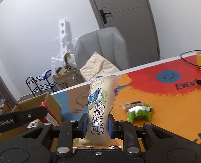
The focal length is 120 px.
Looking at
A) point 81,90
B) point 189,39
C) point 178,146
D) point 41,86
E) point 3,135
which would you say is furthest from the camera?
point 41,86

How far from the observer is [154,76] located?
415 millimetres

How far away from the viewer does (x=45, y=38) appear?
182.7cm

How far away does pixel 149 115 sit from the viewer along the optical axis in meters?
0.263

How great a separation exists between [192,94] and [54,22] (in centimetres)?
202.7

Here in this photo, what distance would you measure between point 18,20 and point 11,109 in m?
2.084

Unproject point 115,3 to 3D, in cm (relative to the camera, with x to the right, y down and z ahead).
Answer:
(24.0, -120.0, 153.4)

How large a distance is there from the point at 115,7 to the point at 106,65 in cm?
115.8

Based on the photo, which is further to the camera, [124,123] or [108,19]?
[108,19]

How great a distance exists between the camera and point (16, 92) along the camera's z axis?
8.006 ft

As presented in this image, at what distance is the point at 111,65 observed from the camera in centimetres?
101.7

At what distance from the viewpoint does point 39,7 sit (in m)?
1.547

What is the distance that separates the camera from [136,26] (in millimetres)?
1707

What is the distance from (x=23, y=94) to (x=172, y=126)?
9.978 ft

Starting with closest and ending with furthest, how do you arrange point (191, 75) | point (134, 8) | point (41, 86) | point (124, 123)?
point (124, 123) < point (191, 75) < point (134, 8) < point (41, 86)

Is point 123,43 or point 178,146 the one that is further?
point 123,43

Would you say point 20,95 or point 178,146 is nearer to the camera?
point 178,146

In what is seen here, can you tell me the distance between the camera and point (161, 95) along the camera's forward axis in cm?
32.1

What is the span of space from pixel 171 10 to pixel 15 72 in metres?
2.980

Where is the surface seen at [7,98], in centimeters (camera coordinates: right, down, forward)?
(-229.1, 38.4, 226.2)

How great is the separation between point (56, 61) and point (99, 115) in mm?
1783

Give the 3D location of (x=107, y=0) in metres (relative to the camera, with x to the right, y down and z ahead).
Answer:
(0.105, -1.248, 1.513)

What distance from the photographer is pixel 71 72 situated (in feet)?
5.790
